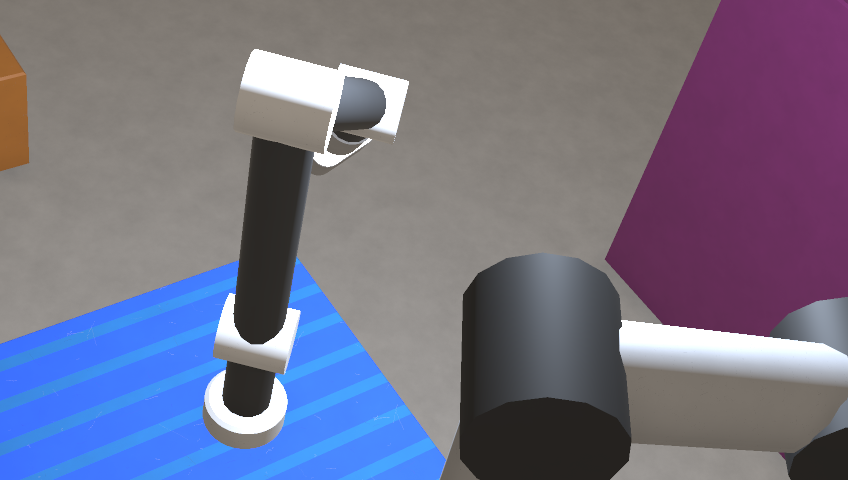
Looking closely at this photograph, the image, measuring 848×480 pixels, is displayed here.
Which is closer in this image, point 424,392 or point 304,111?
point 304,111

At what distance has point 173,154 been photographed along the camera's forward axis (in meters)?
2.604

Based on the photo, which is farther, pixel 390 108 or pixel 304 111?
pixel 390 108

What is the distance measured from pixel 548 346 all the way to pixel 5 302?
1.724 meters

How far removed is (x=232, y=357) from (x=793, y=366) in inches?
22.06

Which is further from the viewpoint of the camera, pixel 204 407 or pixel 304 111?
pixel 204 407

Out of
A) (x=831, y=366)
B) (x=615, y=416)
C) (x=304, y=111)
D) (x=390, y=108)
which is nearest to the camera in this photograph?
(x=615, y=416)

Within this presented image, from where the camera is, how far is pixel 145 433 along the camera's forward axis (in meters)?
1.308

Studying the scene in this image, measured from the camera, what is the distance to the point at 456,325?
96.37 inches

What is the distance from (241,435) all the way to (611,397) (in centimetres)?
62.7

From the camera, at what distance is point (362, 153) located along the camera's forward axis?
8.906 ft

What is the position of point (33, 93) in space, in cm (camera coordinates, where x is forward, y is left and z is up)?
(264.2, 79.5, 29.8)

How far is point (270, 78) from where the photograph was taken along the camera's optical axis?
949mm

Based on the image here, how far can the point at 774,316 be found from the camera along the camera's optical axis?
7.512ft

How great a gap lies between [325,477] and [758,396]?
0.588m

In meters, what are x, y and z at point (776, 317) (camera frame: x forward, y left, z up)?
(2.286, -0.621, -0.137)

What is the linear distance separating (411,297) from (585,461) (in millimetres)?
1701

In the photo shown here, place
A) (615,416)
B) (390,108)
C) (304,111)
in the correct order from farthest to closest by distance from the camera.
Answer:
(390,108)
(304,111)
(615,416)

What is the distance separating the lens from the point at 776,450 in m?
0.881

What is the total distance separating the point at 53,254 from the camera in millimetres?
2372

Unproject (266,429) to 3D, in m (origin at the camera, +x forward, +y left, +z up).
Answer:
(1.302, 0.158, -0.190)

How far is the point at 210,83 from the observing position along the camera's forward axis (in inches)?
108.97

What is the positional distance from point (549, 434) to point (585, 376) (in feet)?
0.136
